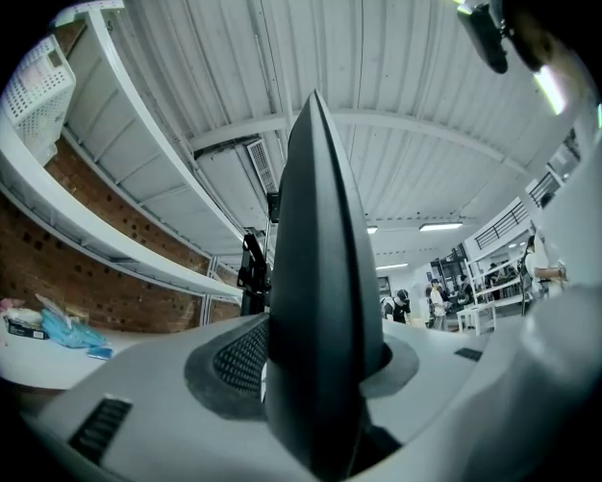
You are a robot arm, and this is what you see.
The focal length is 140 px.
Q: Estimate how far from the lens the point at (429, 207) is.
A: 223.3 cm or so.
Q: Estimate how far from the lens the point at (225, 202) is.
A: 172.8 cm or so.
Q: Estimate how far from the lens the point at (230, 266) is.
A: 180.4 cm or so.
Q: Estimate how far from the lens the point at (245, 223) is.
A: 212.1 cm or so.
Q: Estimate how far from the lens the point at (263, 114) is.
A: 110.6 cm or so.
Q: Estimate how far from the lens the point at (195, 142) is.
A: 108.9 cm or so.
